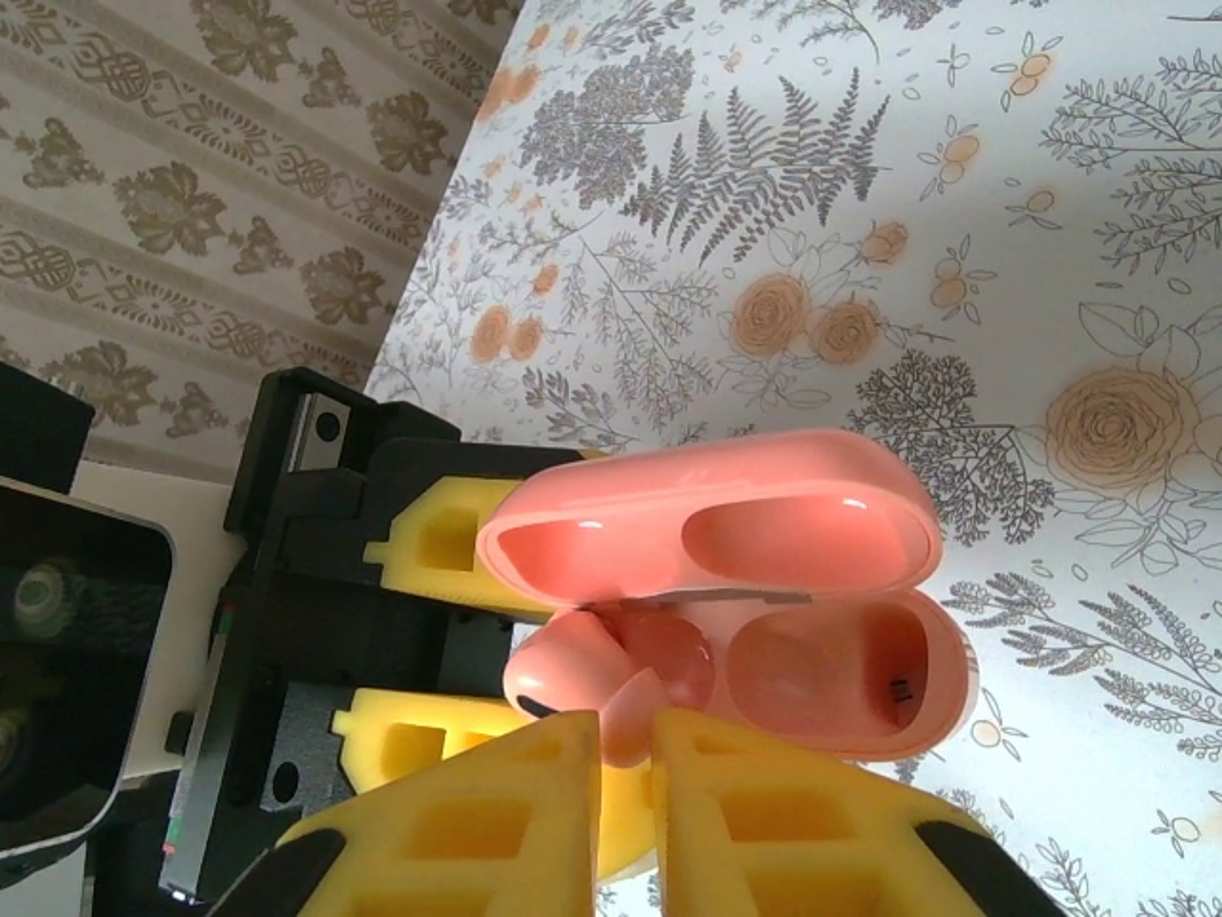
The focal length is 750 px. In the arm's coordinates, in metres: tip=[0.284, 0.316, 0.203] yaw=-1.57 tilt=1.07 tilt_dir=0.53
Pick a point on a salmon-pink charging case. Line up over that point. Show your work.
Salmon-pink charging case: at (732, 577)
Where the gripper would land: (1053, 761)
Offset right in the picture ≈ 0.014 m, after correcting for the viewing angle (in raw pixels, the point is left of the landing spot)
Offset up in the picture ≈ 0.019 m
Picture right, in the arm's axes = (cos(yaw), sin(yaw)) = (cos(-1.57), sin(-1.57)) = (0.001, -1.000)
Picture up, in the arm's axes = (-sin(yaw), cos(yaw)) = (1.000, 0.001)
Move = offset right × picture right + offset up × picture up = 0.014 × (0.001, -1.000) + 0.019 × (1.000, 0.001) = (0.019, -0.014) m
Target = tip + move = (0.284, 0.316) + (0.019, -0.014) = (0.303, 0.302) m
Length of the move = √(0.019² + (-0.014)²) = 0.024 m
Lined up before moving (within 0.02 m)? 0.024 ≥ 0.02, so no
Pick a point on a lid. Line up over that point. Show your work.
Lid: at (808, 511)
Where the gripper would land: (1053, 761)
Offset right in the picture ≈ 0.027 m, after correcting for the viewing angle (in raw pixels, the point is left of the landing spot)
Offset up in the picture ≈ 0.025 m
Picture right, in the arm's axes = (cos(yaw), sin(yaw)) = (cos(-1.57), sin(-1.57)) = (0.001, -1.000)
Picture up, in the arm's axes = (-sin(yaw), cos(yaw)) = (1.000, 0.001)
Move = offset right × picture right + offset up × picture up = 0.027 × (0.001, -1.000) + 0.025 × (1.000, 0.001) = (0.025, -0.027) m
Target = tip + move = (0.284, 0.316) + (0.025, -0.027) = (0.309, 0.289) m
Length of the move = √(0.025² + (-0.027)²) = 0.037 m
Lined up before moving (within 0.02 m)? 0.037 ≥ 0.02, so no
